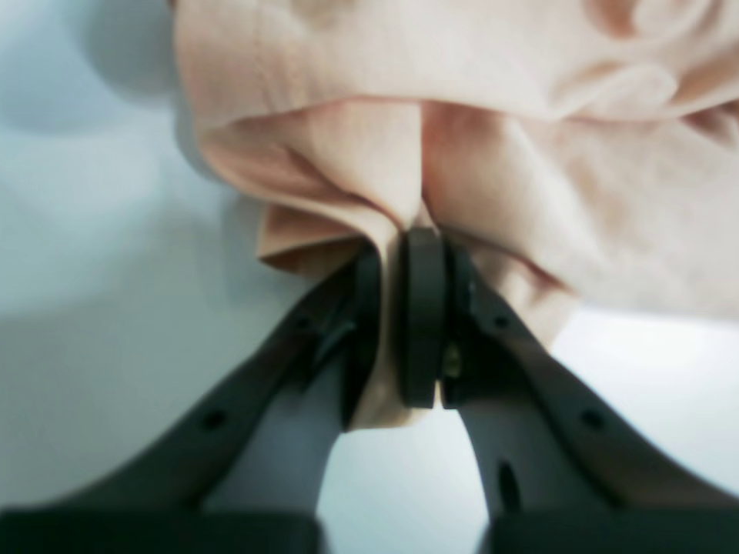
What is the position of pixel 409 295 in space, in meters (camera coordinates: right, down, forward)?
(0.009, 0.004, 0.096)

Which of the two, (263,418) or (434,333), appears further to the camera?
(434,333)

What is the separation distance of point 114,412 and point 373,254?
86 millimetres

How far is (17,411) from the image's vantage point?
0.393ft

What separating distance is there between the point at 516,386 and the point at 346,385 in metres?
0.041

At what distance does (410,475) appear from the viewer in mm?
137

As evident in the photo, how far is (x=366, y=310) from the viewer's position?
0.316 feet

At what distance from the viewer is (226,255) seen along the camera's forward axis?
0.130 m

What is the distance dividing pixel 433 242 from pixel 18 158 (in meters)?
0.116

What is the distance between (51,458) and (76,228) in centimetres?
6.3

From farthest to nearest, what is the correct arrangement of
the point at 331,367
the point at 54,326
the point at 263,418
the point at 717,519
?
the point at 54,326, the point at 331,367, the point at 263,418, the point at 717,519

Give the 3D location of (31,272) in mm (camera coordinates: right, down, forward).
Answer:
(-92, -1, 122)

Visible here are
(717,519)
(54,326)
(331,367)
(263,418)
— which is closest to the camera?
(717,519)

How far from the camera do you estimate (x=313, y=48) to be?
0.341ft

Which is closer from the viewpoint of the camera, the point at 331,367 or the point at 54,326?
the point at 331,367

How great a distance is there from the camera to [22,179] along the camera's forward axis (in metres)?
0.123

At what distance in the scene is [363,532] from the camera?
0.134 metres

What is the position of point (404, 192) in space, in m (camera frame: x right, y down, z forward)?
(0.010, -0.023, 0.112)

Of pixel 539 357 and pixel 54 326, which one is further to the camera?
pixel 54 326

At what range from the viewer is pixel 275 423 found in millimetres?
67

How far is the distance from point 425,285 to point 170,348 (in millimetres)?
78

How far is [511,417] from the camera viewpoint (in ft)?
0.238
